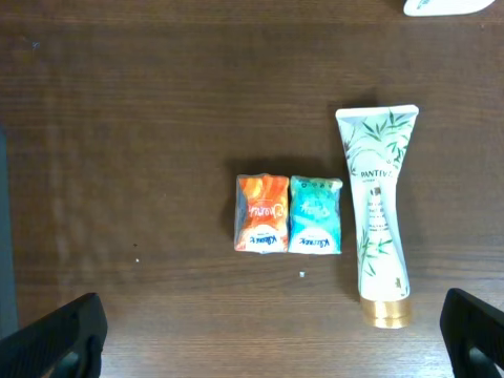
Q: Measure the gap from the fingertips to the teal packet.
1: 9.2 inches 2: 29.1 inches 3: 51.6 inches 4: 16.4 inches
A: 1
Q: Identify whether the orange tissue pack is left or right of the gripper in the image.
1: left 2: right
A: 1
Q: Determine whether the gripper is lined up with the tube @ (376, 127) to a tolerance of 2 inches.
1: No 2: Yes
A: 1
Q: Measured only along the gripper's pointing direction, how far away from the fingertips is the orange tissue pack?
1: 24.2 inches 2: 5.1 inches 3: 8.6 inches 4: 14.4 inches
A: 3
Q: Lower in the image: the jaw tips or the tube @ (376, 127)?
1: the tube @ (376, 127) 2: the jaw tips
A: 2
